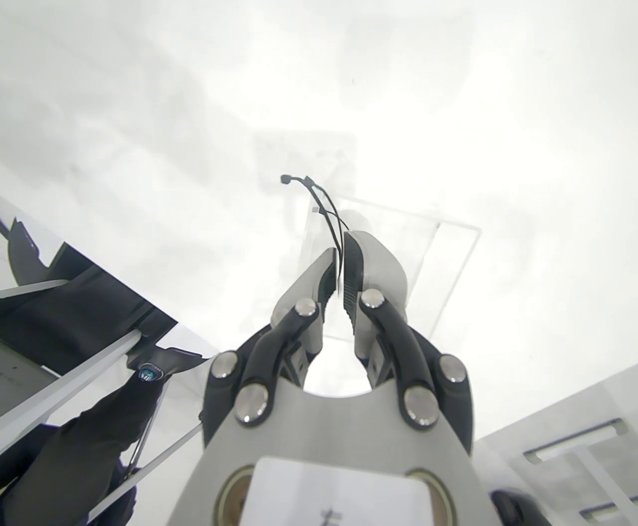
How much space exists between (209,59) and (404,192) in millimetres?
147

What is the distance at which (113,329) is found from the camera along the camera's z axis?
52.9cm

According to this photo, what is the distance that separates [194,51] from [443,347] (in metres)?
0.285

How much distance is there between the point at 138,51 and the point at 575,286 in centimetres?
34.4

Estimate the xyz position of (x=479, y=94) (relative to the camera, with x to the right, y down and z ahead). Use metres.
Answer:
(0.086, -0.092, 0.135)

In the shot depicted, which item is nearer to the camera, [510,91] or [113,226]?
[510,91]

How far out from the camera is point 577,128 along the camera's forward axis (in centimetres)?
13.8

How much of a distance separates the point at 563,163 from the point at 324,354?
0.232 meters

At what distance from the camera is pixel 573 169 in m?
0.146

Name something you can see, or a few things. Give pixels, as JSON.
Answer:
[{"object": "clear plastic block", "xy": [426, 266]}, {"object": "thin black zip tie", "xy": [320, 198]}]

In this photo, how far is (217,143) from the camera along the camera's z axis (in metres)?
0.150

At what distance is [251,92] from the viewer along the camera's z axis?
0.456 feet

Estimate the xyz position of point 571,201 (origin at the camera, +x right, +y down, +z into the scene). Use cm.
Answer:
(16.1, -3.1, 15.3)

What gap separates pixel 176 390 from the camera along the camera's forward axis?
119.0cm

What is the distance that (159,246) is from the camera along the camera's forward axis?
177mm

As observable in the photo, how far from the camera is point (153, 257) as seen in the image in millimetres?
180

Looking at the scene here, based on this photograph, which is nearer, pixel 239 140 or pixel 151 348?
pixel 239 140
